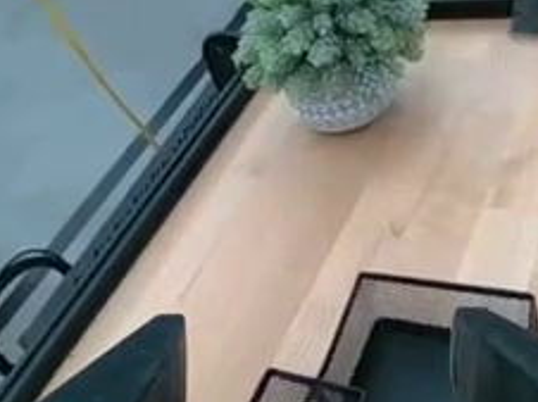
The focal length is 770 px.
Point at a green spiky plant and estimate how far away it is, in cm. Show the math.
Position in the image: (339, 10)
Edge pixels: (243, 25), (423, 20)
Span in pixels = sqrt((423 - 243)**2 + (25 - 20)**2) = 180 px
Real span ~ 13.9 cm
Depth = focal length * real span / span in pixels = 770 * 13.9 / 180 = 59.5 cm
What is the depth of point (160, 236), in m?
0.639
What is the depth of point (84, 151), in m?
2.461
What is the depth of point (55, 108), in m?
2.739
